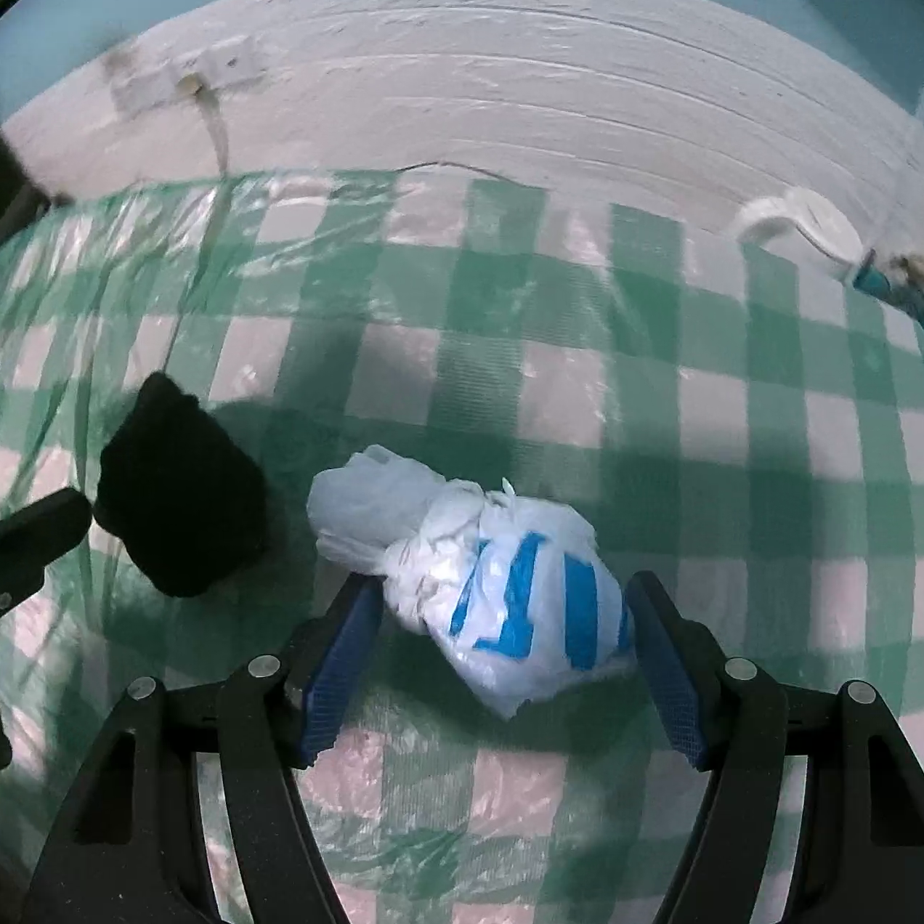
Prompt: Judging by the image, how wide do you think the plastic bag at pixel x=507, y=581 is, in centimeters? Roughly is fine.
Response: 4 centimeters

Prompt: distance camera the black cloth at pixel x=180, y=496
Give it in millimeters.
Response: 103 millimeters

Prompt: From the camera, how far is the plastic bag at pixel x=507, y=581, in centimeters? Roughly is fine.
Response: 9 centimeters

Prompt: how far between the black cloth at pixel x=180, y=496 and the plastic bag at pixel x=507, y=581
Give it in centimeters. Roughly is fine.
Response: 9 centimeters

